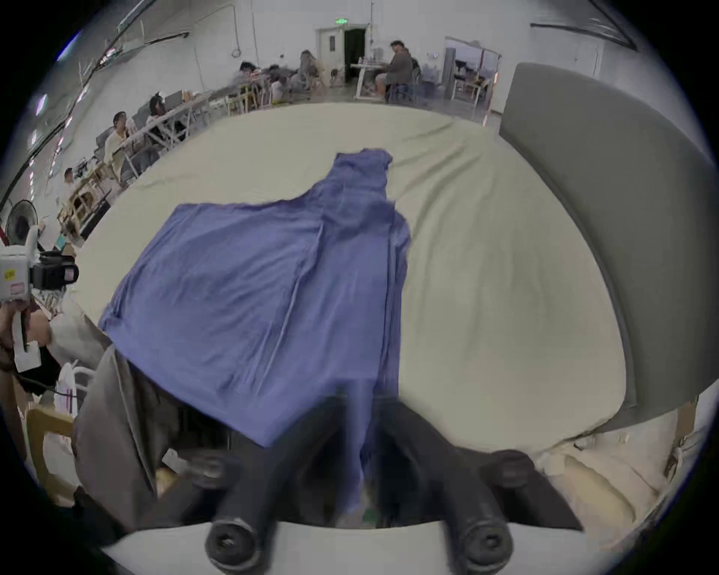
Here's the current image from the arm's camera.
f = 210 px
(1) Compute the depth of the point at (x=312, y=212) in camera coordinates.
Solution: 0.356 m
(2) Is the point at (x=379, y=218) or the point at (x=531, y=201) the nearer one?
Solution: The point at (x=379, y=218)
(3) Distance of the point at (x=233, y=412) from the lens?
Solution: 0.197 m
